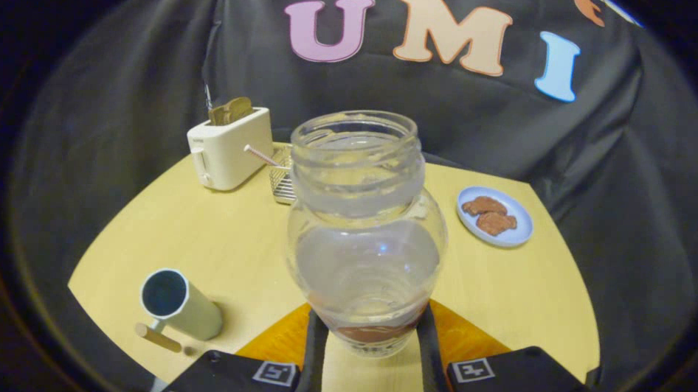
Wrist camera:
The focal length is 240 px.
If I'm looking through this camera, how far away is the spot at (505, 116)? 60.1 centimetres
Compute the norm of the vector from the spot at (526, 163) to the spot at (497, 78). 33.7 centimetres
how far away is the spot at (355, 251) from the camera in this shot 7.2 centimetres
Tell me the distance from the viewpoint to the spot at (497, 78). 54.0 centimetres
